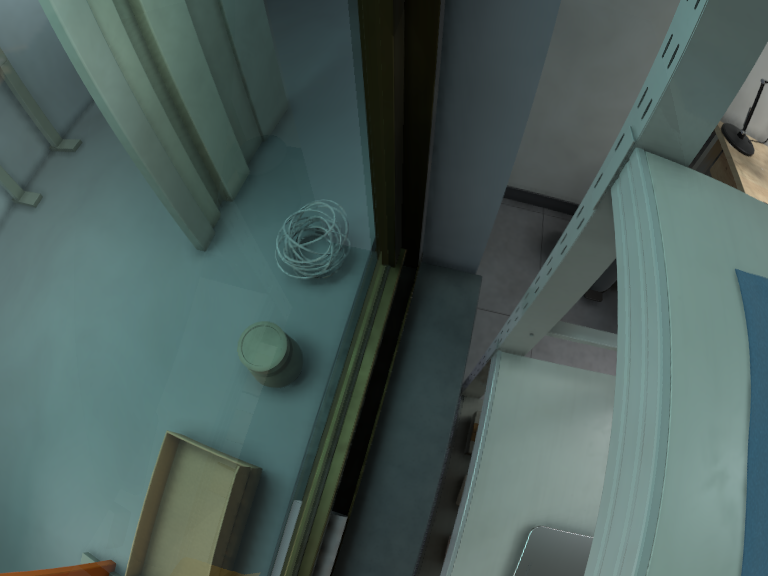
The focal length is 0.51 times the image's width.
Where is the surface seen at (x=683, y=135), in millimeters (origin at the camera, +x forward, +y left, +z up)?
(218, -221, 113)

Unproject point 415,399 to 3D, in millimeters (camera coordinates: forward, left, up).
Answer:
(669, -55, -194)

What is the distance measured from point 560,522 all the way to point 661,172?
577mm

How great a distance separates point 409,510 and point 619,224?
0.54m

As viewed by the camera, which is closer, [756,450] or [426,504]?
[756,450]

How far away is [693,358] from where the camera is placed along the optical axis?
0.17 metres

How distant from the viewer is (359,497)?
0.59 metres

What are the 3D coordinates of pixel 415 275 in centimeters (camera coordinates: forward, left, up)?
(73.7, -5.9, 2.3)

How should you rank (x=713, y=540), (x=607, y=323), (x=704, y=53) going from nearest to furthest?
(x=713, y=540) → (x=704, y=53) → (x=607, y=323)

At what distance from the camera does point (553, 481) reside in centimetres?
57.3

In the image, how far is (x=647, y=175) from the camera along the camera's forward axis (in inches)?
9.15

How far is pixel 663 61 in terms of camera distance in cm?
19.4

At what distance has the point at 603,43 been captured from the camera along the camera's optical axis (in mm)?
1045

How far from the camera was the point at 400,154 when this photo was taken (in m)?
0.48

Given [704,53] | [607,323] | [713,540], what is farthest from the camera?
[607,323]

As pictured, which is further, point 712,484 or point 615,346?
point 615,346

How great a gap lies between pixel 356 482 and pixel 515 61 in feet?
2.06

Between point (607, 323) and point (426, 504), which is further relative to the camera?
point (607, 323)

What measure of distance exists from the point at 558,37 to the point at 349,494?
4.835 feet

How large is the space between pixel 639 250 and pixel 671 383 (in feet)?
0.32

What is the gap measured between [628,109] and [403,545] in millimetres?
1609

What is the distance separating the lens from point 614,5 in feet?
2.97

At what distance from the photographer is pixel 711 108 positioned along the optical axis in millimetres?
188
